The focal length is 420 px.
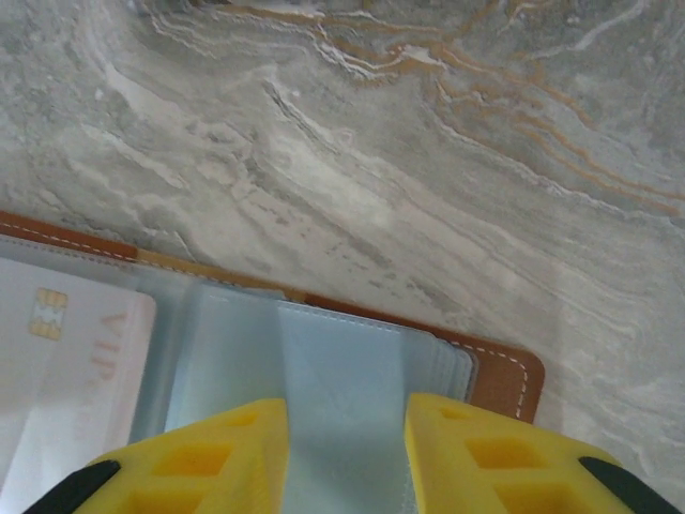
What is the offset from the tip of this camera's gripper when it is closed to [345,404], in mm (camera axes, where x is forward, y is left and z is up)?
(1, 1, 2)

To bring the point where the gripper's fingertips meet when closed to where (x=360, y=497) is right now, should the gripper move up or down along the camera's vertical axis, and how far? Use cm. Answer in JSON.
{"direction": "down", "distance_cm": 1.9}

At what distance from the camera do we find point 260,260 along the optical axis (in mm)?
105

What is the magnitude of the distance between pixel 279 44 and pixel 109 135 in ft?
0.167

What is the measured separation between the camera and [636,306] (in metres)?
0.097

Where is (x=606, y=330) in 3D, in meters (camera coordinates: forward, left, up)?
(0.097, -0.062, -0.017)

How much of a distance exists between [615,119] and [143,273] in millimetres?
120

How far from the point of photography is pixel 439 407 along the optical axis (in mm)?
83

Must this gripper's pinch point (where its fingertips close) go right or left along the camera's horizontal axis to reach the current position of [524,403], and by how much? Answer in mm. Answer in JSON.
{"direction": "right", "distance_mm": 42}

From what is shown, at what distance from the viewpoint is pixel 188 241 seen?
0.351 ft

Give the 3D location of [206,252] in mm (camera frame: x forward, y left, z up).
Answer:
(107, 35, 1)

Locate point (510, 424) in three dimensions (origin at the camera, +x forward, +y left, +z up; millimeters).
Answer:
(75, -30, -30)

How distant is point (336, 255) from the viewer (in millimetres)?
103

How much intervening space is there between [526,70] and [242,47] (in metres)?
0.071

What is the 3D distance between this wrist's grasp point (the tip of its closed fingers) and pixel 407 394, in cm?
1.4

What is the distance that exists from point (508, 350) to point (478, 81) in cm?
6.5

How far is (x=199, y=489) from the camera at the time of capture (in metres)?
0.058

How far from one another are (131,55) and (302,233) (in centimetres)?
6.6

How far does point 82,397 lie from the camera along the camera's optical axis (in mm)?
95

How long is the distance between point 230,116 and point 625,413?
12.0 centimetres

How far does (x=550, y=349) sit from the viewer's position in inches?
3.87

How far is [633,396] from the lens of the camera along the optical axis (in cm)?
9.6
